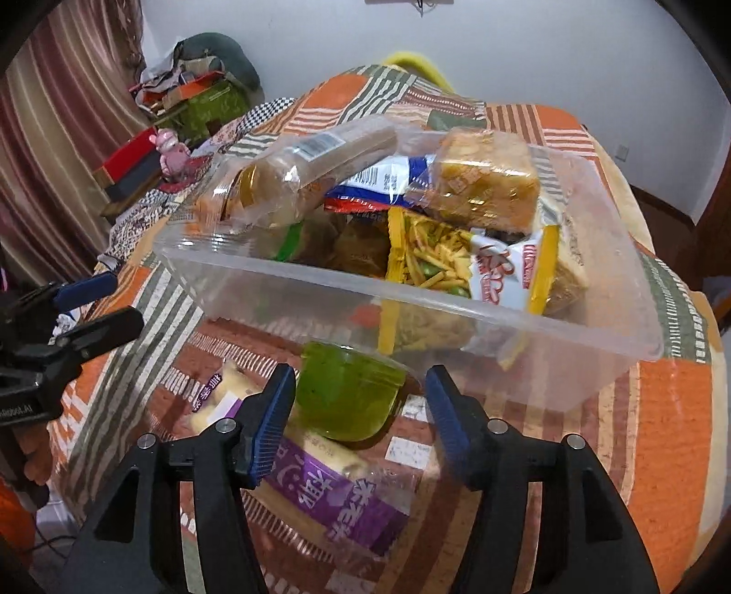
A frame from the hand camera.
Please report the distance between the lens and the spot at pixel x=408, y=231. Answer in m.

Roughly 0.12 m.

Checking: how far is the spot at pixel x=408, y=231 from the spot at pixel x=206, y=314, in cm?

About 16 cm apart.

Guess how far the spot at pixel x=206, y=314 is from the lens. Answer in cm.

Approximately 20 cm.

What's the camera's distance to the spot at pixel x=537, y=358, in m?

The camera is 0.08 m from the spot at pixel x=537, y=358.

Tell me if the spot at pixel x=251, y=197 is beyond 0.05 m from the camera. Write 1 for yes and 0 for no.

1

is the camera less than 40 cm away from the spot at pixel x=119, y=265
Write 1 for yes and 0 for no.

0

